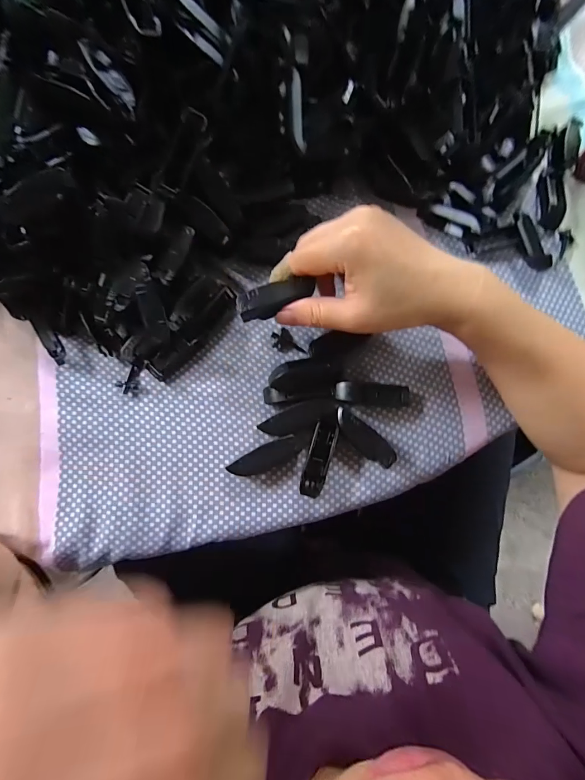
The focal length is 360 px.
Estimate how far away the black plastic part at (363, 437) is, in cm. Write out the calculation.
Edge pixels: (337, 412), (396, 460)
True size ≈ 5.6 cm
Apparent size = sqrt((396 - 337)^2 + (460 - 412)^2) = 76 px
Distance = focal length * true size / apparent size = 360 * 5.6 / 76 = 26.5 cm
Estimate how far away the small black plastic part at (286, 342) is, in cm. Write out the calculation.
Edge pixels: (282, 327), (304, 353)
True size ≈ 2.7 cm
Apparent size = sqrt((304 - 282)^2 + (353 - 327)^2) = 34 px
Distance = focal length * true size / apparent size = 360 * 2.7 / 34 = 28.6 cm
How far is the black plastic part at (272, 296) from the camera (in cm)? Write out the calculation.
Edge pixels: (238, 311), (316, 282)
True size ≈ 5.6 cm
Apparent size = sqrt((316 - 238)^2 + (311 - 282)^2) = 83 px
Distance = focal length * true size / apparent size = 360 * 5.6 / 83 = 24.3 cm
